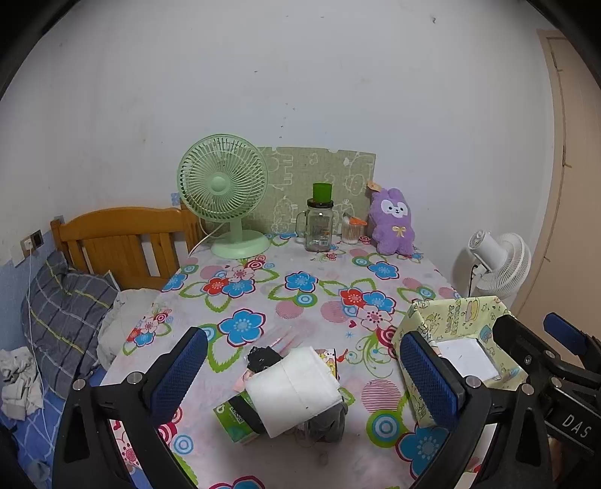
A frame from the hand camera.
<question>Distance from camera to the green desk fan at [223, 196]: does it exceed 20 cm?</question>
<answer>yes</answer>
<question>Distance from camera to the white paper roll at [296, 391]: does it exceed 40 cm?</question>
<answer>no</answer>
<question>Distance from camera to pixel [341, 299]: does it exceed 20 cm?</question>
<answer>yes</answer>
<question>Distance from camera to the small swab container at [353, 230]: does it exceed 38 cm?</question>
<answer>yes</answer>
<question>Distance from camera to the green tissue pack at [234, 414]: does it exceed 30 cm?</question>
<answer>no</answer>
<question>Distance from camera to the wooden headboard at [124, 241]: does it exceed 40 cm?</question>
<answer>yes</answer>
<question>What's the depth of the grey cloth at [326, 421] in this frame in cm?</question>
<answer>19.5 cm</answer>
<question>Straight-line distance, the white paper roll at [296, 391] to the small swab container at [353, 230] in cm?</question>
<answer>55.3 cm</answer>
